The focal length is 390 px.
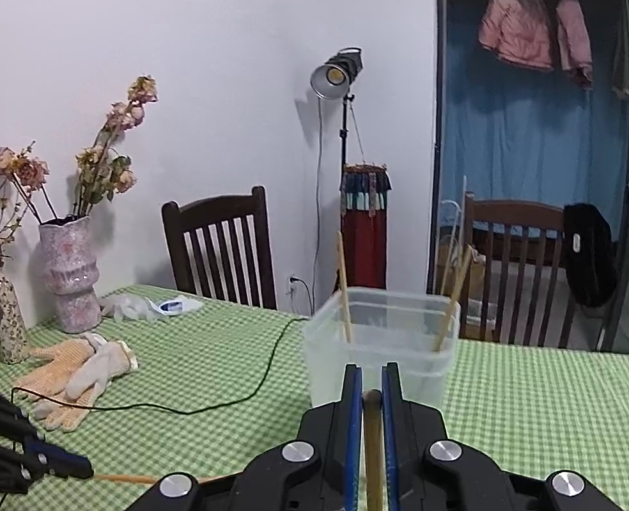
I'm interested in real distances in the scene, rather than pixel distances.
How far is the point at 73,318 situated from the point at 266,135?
1134 mm

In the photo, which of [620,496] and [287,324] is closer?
[620,496]

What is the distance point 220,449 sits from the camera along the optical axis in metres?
0.444

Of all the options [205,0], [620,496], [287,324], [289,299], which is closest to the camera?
[620,496]

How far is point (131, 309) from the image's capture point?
823mm

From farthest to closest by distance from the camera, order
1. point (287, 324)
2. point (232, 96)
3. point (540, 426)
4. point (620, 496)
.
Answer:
point (232, 96)
point (287, 324)
point (540, 426)
point (620, 496)

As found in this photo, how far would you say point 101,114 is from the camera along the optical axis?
0.879 m

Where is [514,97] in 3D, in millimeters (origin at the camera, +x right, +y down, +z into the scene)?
(1536, -1285, 2657)

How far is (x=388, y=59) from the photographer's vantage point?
1810 mm

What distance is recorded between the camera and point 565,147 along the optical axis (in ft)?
8.491

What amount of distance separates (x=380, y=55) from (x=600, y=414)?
6.156 ft

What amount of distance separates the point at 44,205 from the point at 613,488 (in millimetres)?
1137

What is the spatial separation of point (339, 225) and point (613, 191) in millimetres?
2237

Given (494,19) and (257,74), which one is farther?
(494,19)

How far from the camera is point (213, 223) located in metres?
1.106

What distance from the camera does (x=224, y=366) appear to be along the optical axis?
2.109 ft

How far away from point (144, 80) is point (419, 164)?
4.875 feet

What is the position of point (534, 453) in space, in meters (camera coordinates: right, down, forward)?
(0.264, 0.245, 0.385)

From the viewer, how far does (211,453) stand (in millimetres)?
432

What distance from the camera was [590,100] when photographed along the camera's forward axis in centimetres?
234.9

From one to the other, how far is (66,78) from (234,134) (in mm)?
744

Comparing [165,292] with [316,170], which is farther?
[316,170]

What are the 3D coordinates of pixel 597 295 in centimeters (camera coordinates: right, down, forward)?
(82.2, 11.2, 93.4)
